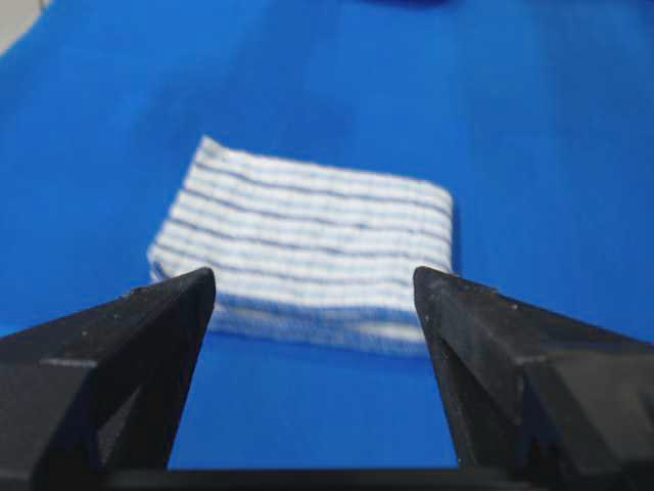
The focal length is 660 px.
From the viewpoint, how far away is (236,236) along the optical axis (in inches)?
16.83

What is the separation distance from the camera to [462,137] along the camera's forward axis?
539mm

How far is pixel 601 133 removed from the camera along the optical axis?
0.560m

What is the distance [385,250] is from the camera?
0.423 meters

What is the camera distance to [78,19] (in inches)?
24.09

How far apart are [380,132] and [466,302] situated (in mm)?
425

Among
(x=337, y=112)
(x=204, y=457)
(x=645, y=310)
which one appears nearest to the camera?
(x=204, y=457)

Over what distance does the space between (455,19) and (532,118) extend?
0.172 m

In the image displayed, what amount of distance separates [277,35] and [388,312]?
0.355m

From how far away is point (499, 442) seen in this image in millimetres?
124

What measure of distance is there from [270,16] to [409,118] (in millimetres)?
197

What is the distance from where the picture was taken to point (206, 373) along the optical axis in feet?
1.193

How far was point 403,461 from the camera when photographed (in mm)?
337

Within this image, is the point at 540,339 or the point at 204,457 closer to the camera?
the point at 540,339

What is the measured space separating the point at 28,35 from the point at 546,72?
473 mm

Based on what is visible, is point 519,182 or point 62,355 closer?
point 62,355

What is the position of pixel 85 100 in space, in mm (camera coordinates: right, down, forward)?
(-188, -122, 526)

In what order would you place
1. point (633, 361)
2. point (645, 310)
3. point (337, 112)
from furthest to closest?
point (337, 112) → point (645, 310) → point (633, 361)

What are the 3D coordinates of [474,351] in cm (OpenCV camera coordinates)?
(2.6, 1.6, 11.2)

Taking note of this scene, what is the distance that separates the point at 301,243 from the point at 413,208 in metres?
0.084

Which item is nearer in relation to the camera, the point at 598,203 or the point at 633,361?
the point at 633,361

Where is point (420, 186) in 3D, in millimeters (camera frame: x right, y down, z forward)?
(69, -48, 470)

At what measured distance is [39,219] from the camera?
430 mm
